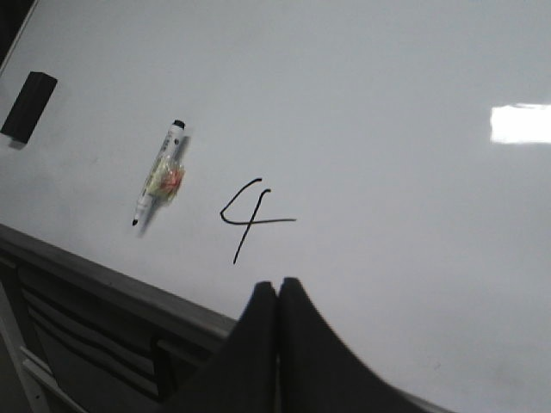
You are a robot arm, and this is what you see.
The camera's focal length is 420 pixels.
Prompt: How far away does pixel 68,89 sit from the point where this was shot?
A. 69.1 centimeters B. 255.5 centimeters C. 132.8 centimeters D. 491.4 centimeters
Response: A

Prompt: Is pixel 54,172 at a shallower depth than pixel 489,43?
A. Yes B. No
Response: B

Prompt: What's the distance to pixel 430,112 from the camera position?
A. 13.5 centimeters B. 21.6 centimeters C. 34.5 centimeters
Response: C

